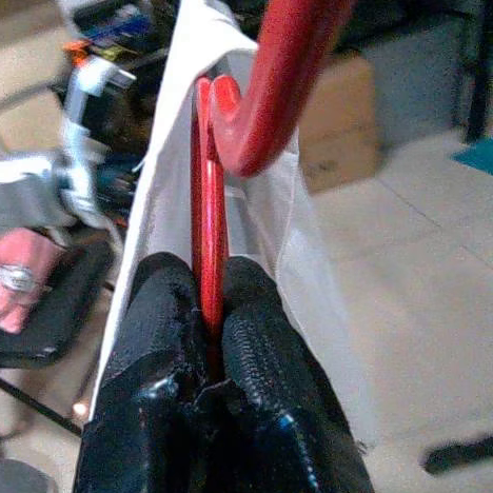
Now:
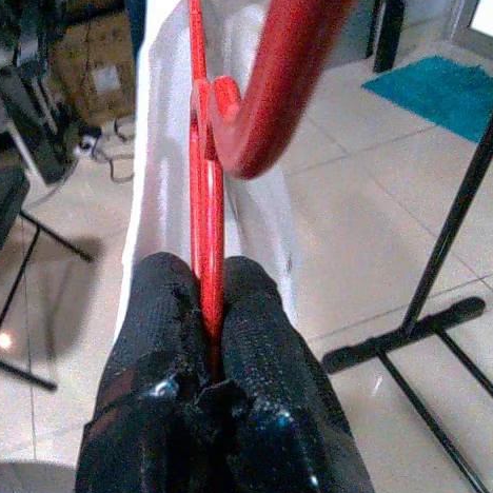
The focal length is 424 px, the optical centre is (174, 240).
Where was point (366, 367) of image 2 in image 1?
[479, 467]
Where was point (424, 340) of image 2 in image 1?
out of view
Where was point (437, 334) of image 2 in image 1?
out of view
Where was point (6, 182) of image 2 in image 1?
[95, 255]
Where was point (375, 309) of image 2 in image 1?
[487, 400]
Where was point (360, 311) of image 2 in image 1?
[468, 401]
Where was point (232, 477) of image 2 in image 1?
on the gripper
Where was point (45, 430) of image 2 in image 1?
out of view
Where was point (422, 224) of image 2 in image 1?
out of view
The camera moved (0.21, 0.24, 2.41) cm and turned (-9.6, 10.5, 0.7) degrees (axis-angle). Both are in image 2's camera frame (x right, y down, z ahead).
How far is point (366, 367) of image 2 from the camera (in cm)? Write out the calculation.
Same point in image 1: (479, 467)
Lens distortion: small
With the camera's turn undone = (479, 467) rotated by (9.6, -10.5, -0.7) degrees = (361, 363)
Parallax in x = 361 − 366 = -5 px, too small to triangulate
Depth by eye ≈ 87.4 cm
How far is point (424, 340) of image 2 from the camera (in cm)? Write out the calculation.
Same point in image 1: out of view, so can't triangulate
Depth by eye ≈ 88.2 cm
